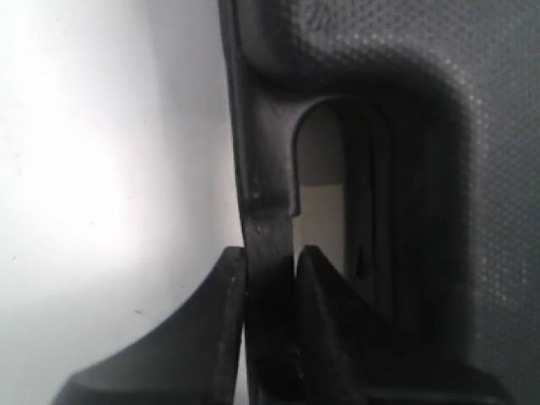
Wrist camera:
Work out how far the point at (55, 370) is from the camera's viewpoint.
Roughly 13.5 cm
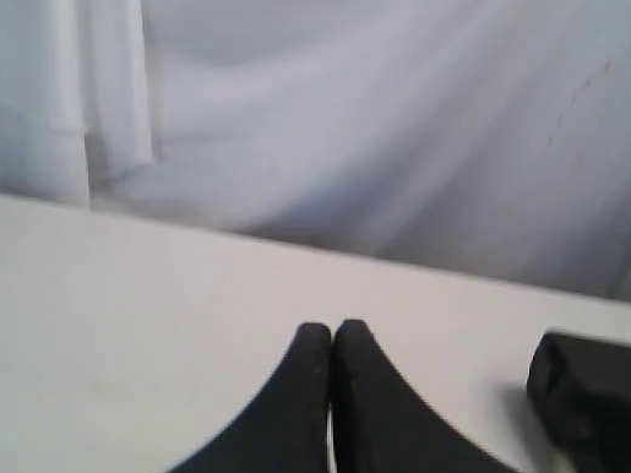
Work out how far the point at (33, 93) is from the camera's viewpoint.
Roughly 78.7 cm
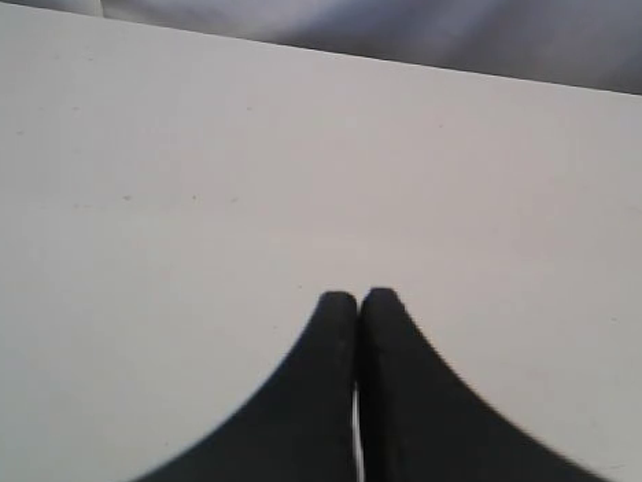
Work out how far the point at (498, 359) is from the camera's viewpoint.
Roughly 36.6 cm
